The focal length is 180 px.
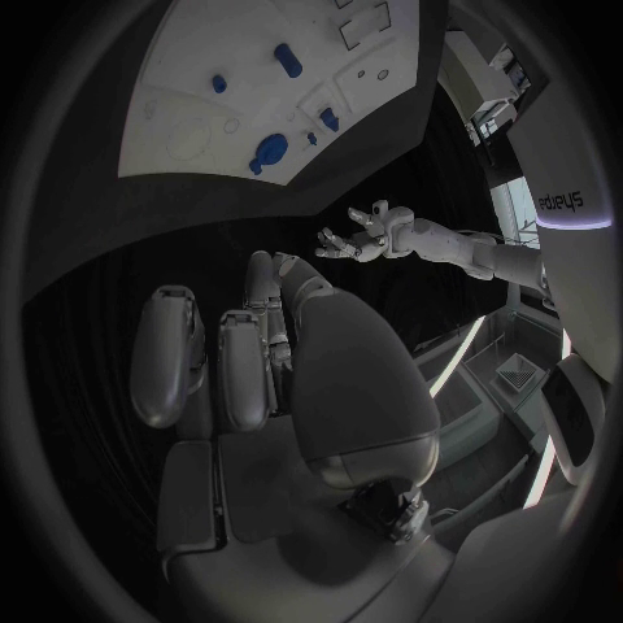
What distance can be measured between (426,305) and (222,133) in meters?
1.500

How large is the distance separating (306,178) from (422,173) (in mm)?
1152

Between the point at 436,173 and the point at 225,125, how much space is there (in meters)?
1.514

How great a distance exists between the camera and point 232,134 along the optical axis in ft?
0.627

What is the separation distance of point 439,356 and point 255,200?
3.242m

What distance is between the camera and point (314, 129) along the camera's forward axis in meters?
0.266

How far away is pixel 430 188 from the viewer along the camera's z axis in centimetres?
102.3

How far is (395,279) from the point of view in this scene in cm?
113.4

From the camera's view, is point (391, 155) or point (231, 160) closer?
point (231, 160)

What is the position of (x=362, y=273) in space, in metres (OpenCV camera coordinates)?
(0.356, -0.197, 1.080)

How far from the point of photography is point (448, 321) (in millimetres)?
1247

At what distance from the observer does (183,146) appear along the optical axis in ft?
0.510

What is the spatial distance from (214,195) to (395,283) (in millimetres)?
1177

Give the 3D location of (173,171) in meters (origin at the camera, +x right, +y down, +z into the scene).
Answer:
(-0.194, -0.162, 0.179)

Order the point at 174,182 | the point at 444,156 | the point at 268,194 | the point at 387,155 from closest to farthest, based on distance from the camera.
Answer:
the point at 174,182 → the point at 268,194 → the point at 387,155 → the point at 444,156

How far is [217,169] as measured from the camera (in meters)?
0.237

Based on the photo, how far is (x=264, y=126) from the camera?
0.681 feet

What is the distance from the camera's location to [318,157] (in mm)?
376

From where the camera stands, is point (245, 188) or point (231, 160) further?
point (245, 188)

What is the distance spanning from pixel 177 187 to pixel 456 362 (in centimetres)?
209.3

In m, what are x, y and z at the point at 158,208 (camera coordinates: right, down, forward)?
(-0.254, -0.142, 0.216)

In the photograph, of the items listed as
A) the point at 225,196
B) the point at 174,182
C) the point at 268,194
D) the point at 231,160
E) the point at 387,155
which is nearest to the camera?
the point at 174,182

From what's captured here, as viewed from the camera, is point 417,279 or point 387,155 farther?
point 417,279
